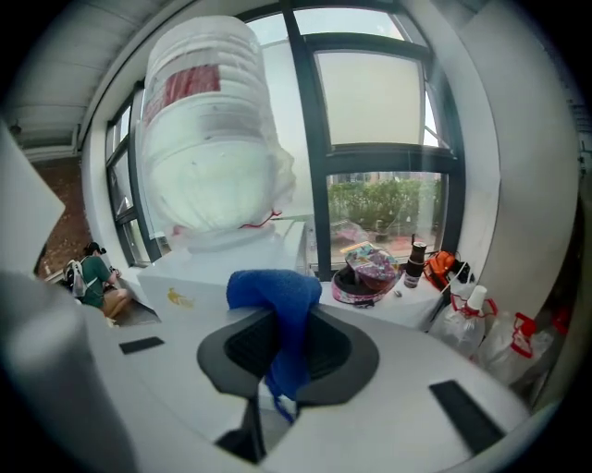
Using depth, how far is the dispenser at pixel 222,263 from the cloth at pixel 277,305 (metres)?
Answer:
About 0.111 meters
How far off is the cloth at pixel 277,305 from whoever took this picture (metres)?
Answer:
About 0.090 meters
How much further from the camera does pixel 344,230 appear to be than pixel 261,306 (metres)?
Answer:
About 0.871 meters
Looking at this photo, what's the depth of the dispenser at pixel 222,263 (metres)?
Answer:
About 0.165 meters
So how far is pixel 196,208 from pixel 413,313 (metres)?
Answer:
About 0.914 meters
What is the distance between the camera and pixel 196,208 (metres)?
Answer:
About 0.167 meters
Please report the distance between the lens and pixel 258,348. (in metres)
Answer:
About 0.070 meters
Which one is closer to the lens, pixel 386,178 or pixel 245,160, in this image?
Answer:
Pixel 245,160
